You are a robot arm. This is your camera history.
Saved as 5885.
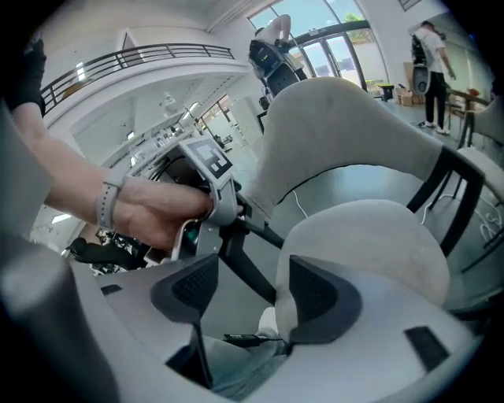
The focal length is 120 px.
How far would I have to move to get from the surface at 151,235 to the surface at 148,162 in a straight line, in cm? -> about 216.0 cm
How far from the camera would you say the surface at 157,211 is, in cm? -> about 8.9 cm
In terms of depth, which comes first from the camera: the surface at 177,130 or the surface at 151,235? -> the surface at 151,235
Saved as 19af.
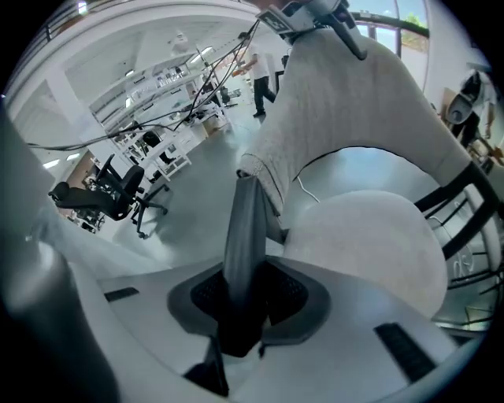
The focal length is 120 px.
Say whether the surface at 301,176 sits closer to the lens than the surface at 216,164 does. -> yes
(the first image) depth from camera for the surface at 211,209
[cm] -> about 11.5 cm
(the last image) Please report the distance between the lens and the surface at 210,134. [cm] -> about 226.0 cm
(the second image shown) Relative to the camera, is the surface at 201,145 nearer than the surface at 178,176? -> no
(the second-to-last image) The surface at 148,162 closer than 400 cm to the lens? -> yes
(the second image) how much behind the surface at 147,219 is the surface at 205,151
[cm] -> about 61.0 cm
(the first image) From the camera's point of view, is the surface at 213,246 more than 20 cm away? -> no
